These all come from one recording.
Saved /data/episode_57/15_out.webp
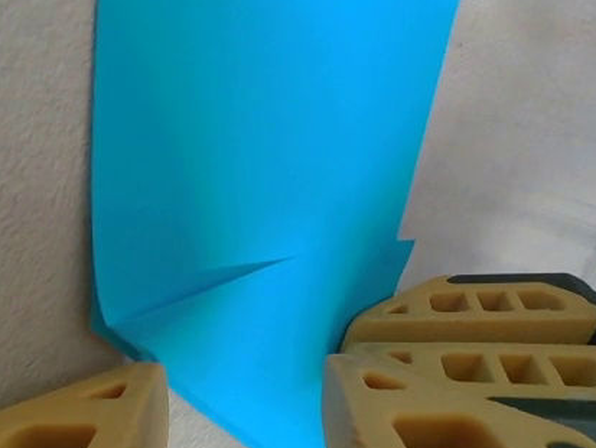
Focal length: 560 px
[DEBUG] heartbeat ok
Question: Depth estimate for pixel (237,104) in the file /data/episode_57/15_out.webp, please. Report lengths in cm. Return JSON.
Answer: {"result_cm": 9.4}

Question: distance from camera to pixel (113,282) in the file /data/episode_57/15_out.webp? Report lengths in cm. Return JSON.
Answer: {"result_cm": 8.6}

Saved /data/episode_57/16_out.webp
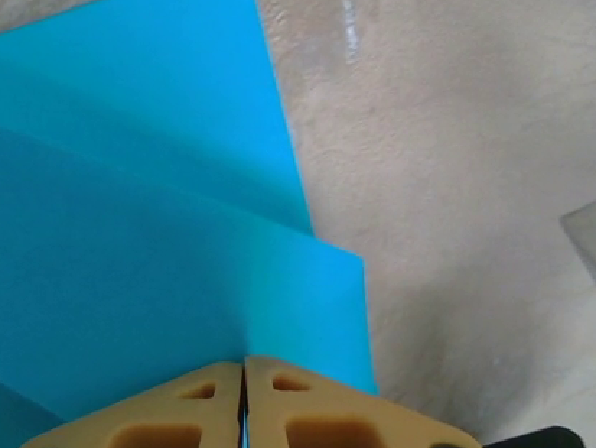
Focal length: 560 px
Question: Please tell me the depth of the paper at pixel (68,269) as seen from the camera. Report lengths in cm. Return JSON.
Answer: {"result_cm": 7.5}

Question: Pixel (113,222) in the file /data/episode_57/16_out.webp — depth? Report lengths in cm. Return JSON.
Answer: {"result_cm": 7.7}

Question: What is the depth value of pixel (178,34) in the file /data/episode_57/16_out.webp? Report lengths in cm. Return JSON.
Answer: {"result_cm": 8.4}

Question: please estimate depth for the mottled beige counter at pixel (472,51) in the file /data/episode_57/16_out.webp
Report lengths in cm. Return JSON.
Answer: {"result_cm": 14.3}

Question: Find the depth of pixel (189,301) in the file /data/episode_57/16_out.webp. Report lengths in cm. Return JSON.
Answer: {"result_cm": 8.8}

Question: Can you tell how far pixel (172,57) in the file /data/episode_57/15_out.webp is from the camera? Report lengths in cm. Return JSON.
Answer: {"result_cm": 8.0}

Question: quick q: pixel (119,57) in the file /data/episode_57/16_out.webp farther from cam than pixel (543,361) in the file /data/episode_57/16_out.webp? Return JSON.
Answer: {"result": false}

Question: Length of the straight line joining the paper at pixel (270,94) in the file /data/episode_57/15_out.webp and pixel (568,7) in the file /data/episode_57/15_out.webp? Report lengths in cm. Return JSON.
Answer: {"result_cm": 16.7}

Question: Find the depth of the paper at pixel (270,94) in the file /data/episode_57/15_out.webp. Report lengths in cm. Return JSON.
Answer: {"result_cm": 10.0}

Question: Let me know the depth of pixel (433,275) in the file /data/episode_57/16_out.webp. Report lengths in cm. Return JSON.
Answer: {"result_cm": 15.2}

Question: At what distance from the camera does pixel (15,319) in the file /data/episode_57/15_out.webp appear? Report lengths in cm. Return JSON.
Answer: {"result_cm": 7.5}

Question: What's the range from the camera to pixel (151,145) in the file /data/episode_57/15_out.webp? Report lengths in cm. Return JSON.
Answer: {"result_cm": 8.3}

